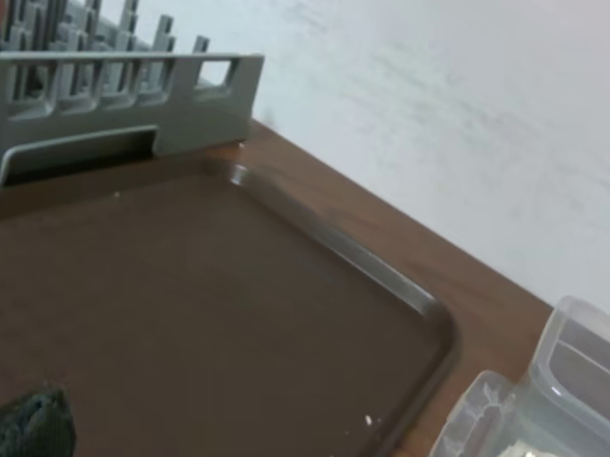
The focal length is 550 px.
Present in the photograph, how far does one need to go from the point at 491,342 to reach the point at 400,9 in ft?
1.19

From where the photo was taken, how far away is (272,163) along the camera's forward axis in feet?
2.04

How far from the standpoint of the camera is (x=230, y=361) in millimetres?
344

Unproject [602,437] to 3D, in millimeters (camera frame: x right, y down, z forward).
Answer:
(146, 102, 259)

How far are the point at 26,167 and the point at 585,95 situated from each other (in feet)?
1.63

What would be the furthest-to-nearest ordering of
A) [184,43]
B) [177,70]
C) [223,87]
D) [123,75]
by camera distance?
1. [184,43]
2. [223,87]
3. [177,70]
4. [123,75]

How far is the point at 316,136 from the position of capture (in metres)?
0.68

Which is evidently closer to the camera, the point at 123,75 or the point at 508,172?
the point at 123,75

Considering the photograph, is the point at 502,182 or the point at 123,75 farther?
the point at 502,182

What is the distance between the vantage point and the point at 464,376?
41.9 centimetres

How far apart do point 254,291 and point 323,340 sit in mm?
63

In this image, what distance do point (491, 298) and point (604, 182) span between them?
16.0 centimetres

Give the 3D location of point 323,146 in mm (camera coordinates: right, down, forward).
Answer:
(24, -100, 679)

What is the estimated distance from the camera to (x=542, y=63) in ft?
1.76

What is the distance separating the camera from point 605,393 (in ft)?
1.20

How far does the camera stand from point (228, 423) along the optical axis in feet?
1.00

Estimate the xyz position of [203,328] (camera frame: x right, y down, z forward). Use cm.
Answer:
(-6.5, 6.4, 35.8)

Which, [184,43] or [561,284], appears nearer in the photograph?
[561,284]

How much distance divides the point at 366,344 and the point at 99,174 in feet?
0.82

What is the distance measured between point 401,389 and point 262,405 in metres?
0.11

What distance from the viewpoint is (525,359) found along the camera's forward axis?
0.48 metres

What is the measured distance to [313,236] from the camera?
50.8 cm

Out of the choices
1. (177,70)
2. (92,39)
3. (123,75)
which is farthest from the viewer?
(92,39)
